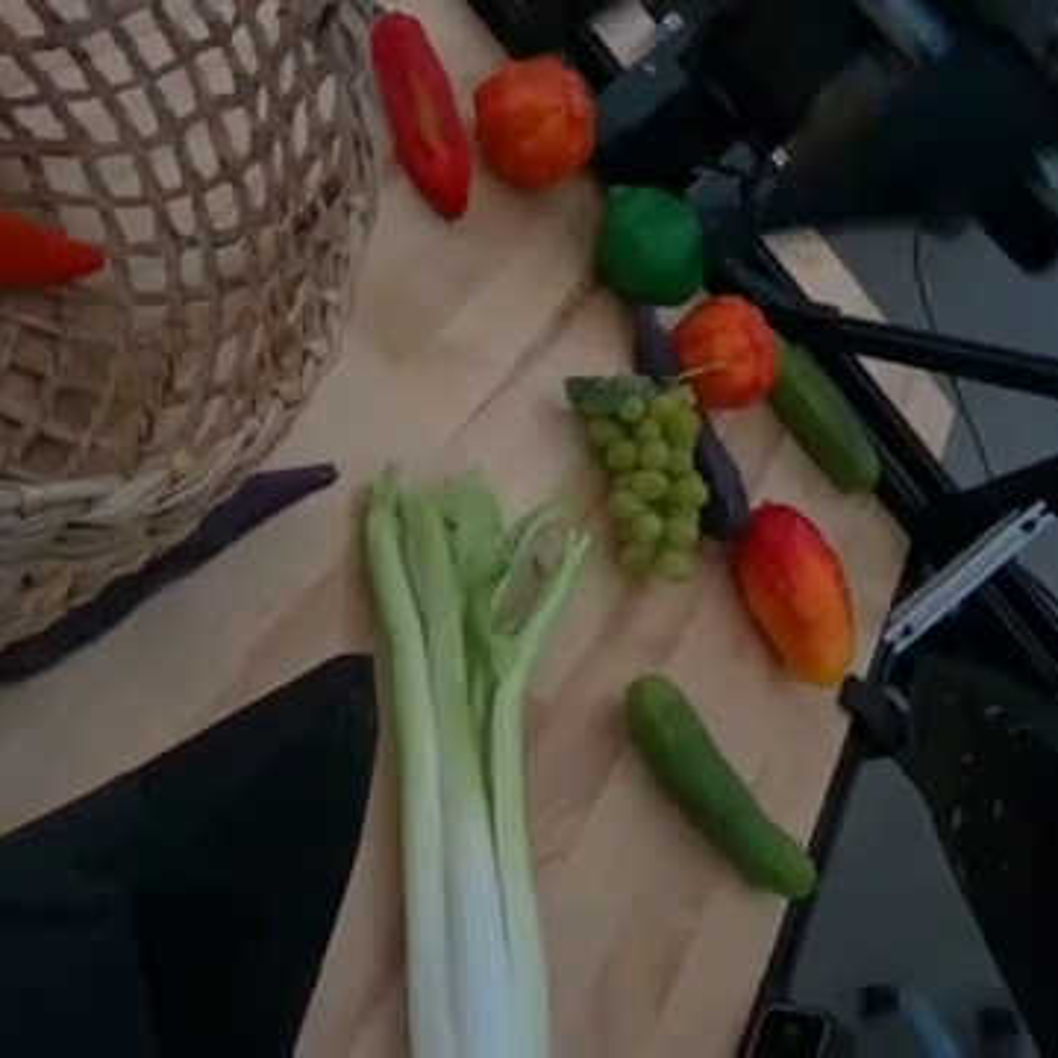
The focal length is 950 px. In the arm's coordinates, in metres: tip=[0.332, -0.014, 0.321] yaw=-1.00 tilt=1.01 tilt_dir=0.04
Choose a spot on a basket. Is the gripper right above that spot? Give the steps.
Basket: at (74, 409)
Going straight down, the gripper lands at: (38, 915)
Error right in the picture ≈ -0.033 m, after correcting for the viewing angle (in raw pixels, the point is right of the landing spot)
Error up in the picture ≈ 0.192 m
Picture right, in the arm's axes = (cos(yaw), sin(yaw)) = (cos(-1.00), sin(-1.00)) = (0.540, -0.841)
Picture up, in the arm's axes = (-sin(yaw), cos(yaw)) = (0.841, 0.540)
Move = error right × picture right + error up × picture up = -0.033 × (0.540, -0.841) + 0.192 × (0.841, 0.540) = (0.144, 0.131) m
Goal = tip + move = (0.332, -0.014) + (0.144, 0.131) = (0.476, 0.117) m
Distance to move = √(0.144² + 0.131²) = 0.195 m
Lined up (within 0.02 m)? 0.195 ≥ 0.02, so no
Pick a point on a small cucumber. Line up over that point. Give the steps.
Small cucumber: at (674, 745)
Going straight down, the gripper lands at: (38, 915)
Error right in the picture ≈ 0.281 m
Error up in the picture ≈ 0.099 m
Picture right, in the arm's axes = (cos(yaw), sin(yaw)) = (cos(-1.00), sin(-1.00)) = (0.540, -0.841)
Picture up, in the arm's axes = (-sin(yaw), cos(yaw)) = (0.841, 0.540)
Move = error right × picture right + error up × picture up = 0.281 × (0.540, -0.841) + 0.099 × (0.841, 0.540) = (0.235, -0.183) m
Goal = tip + move = (0.332, -0.014) + (0.235, -0.183) = (0.567, -0.197) m
Distance to move = √(0.235² + (-0.183)²) = 0.298 m
Lined up before the move (within 0.02 m)? 0.298 ≥ 0.02, so no
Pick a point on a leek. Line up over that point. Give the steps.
Leek: at (465, 586)
Going straight down, the gripper lands at: (38, 915)
Error right in the picture ≈ 0.158 m
Error up in the picture ≈ 0.164 m
Picture right, in the arm's axes = (cos(yaw), sin(yaw)) = (cos(-1.00), sin(-1.00)) = (0.540, -0.841)
Picture up, in the arm's axes = (-sin(yaw), cos(yaw)) = (0.841, 0.540)
Move = error right × picture right + error up × picture up = 0.158 × (0.540, -0.841) + 0.164 × (0.841, 0.540) = (0.223, -0.044) m
Goal = tip + move = (0.332, -0.014) + (0.223, -0.044) = (0.555, -0.058) m
Distance to move = √(0.223² + (-0.044)²) = 0.227 m
Lined up before the move (within 0.02 m)? 0.227 ≥ 0.02, so no
